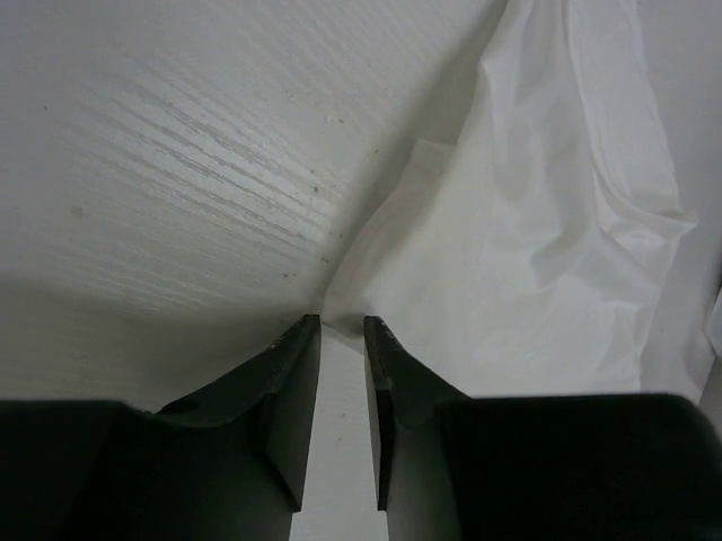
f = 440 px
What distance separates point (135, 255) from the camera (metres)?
~0.112 m

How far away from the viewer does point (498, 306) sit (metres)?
~0.219 m

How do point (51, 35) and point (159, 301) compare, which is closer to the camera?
point (51, 35)

